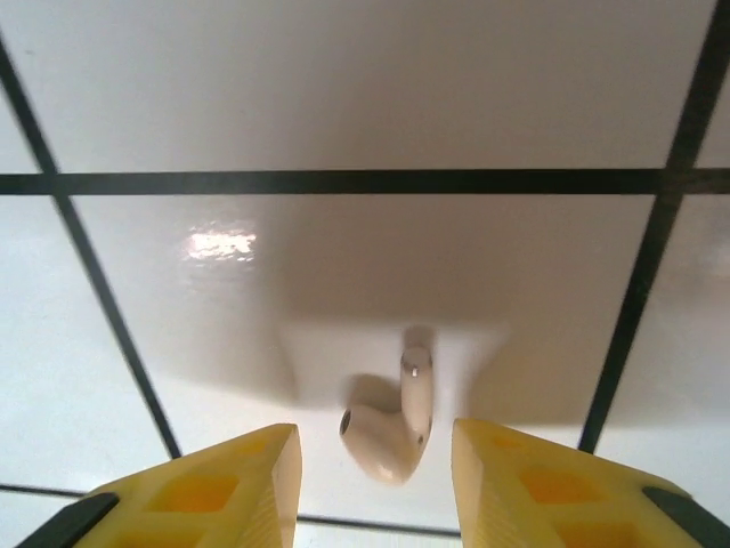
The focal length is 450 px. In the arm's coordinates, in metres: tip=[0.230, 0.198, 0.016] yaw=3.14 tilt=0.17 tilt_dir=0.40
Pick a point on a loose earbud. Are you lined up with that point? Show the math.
Loose earbud: at (391, 428)
Where the gripper would land: (374, 445)
Error right in the picture ≈ 0.003 m
Error up in the picture ≈ 0.004 m
Picture right, in the arm's axes = (cos(yaw), sin(yaw)) = (cos(3.14), sin(3.14)) = (-1.000, 0.002)
Picture up, in the arm's axes = (-sin(yaw), cos(yaw)) = (-0.002, -1.000)
Move = error right × picture right + error up × picture up = 0.003 × (-1.000, 0.002) + 0.004 × (-0.002, -1.000) = (-0.003, -0.004) m
Goal = tip + move = (0.230, 0.198) + (-0.003, -0.004) = (0.227, 0.194) m
Length of the move = √((-0.003)² + (-0.004)²) = 0.005 m
Lined up (within 0.02 m)? 0.005 < 0.02, so yes
